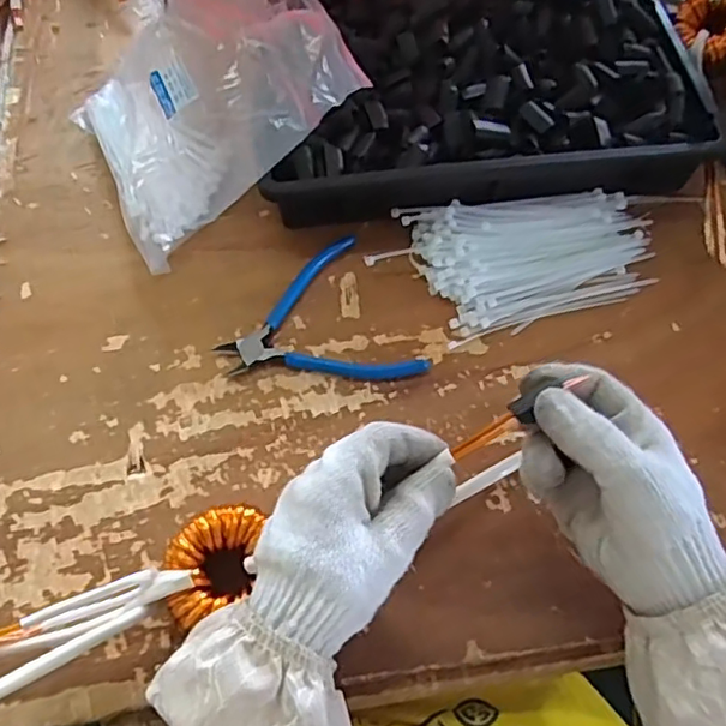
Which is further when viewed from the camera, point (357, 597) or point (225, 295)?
point (225, 295)

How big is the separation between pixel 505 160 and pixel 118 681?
0.447 m

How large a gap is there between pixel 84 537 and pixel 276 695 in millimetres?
194

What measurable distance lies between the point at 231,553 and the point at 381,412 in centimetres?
14.9

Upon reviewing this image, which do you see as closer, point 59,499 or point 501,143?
point 59,499

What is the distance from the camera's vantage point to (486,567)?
0.443m

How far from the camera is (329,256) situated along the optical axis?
0.549 m

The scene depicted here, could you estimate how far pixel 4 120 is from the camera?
613mm

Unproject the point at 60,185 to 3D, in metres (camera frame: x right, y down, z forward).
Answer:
(-0.260, -0.152, 0.582)

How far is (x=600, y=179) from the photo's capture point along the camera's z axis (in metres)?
0.540

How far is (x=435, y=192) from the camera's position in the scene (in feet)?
1.790

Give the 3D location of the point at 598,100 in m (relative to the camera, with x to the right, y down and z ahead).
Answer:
(0.189, -0.212, 0.550)

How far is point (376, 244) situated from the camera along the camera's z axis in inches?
21.69

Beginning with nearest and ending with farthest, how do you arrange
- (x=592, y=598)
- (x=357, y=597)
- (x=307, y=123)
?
(x=357, y=597) < (x=592, y=598) < (x=307, y=123)

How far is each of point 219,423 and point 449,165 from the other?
0.263 m

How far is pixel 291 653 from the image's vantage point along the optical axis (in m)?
0.321

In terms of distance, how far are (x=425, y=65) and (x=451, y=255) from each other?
17.8cm

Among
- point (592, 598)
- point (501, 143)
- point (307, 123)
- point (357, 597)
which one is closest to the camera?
point (357, 597)

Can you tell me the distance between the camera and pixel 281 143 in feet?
1.648

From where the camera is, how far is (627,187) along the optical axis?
1.812 feet

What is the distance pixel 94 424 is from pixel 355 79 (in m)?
0.303

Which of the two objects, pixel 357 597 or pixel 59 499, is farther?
pixel 59 499

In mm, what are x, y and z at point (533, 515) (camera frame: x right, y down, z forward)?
(112, 100, 454)
